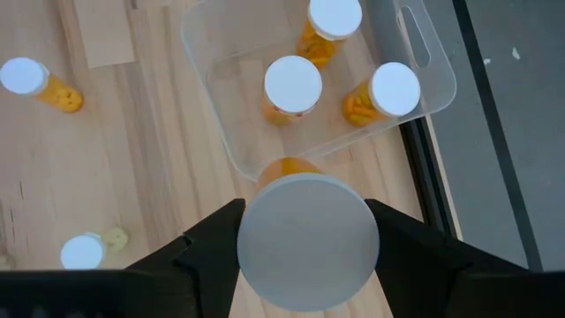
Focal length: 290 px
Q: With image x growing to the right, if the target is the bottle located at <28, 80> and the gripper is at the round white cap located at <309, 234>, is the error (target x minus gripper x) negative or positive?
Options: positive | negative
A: negative
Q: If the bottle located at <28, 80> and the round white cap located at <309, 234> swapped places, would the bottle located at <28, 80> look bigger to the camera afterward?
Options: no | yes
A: yes
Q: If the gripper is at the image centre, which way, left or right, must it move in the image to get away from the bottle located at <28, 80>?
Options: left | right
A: right
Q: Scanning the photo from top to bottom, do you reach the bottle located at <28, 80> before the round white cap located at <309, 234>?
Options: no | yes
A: yes
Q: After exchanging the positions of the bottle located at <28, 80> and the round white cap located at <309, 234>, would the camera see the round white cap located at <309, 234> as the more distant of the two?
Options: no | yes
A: yes
